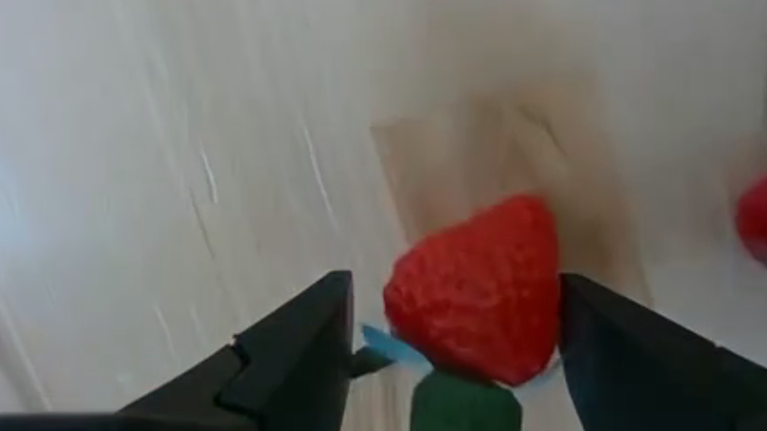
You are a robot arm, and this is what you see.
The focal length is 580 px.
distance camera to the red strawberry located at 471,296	10cm
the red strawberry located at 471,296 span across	3cm
